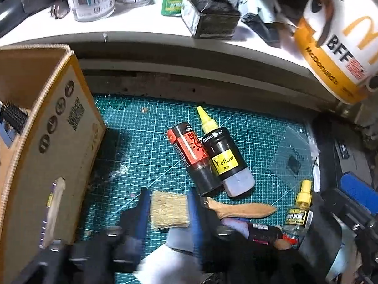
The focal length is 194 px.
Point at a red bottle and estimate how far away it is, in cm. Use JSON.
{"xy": [190, 154], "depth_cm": 23.9}
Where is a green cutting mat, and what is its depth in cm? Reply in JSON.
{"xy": [258, 135], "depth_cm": 29.4}
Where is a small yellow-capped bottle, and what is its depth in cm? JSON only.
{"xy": [300, 207], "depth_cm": 22.4}
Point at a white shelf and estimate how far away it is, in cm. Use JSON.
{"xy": [139, 25], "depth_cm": 16.2}
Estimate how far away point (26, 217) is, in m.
0.112
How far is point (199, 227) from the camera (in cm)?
8.3
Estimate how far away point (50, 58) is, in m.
0.143
